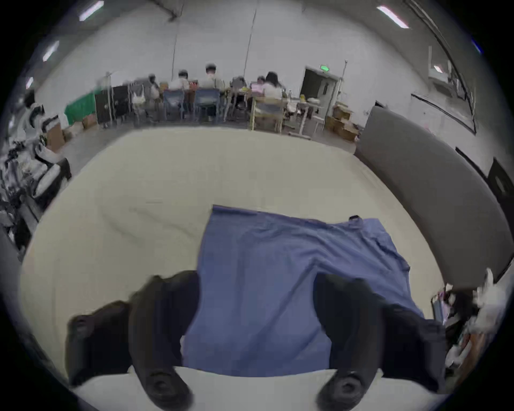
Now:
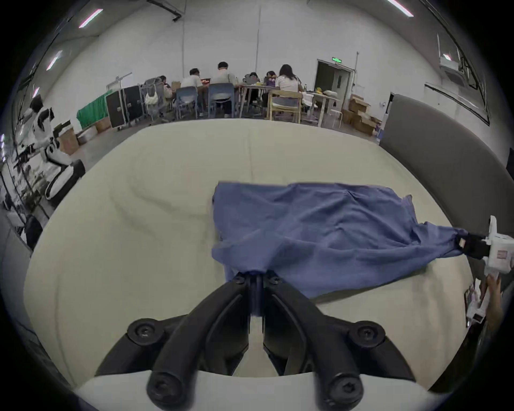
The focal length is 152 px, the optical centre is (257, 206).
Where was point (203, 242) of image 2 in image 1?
[180, 250]
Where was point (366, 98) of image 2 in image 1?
[350, 106]
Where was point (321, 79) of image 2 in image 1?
[307, 86]
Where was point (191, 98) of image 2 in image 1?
[178, 99]
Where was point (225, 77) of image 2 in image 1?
[212, 82]
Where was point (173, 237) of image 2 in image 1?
[155, 245]
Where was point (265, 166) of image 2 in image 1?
[237, 180]
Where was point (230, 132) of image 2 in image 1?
[209, 143]
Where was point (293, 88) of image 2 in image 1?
[277, 95]
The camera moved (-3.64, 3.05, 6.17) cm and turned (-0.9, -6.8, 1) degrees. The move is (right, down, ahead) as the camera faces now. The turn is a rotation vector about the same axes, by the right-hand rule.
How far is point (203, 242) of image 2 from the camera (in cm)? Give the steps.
Match in image 1: (180, 250)
Lens distortion: too large to triangulate
Estimated depth: about 26.4 cm
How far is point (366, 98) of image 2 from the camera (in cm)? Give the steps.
Match in image 1: (350, 106)
Lens distortion: too large to triangulate
Estimated depth: about 406.7 cm
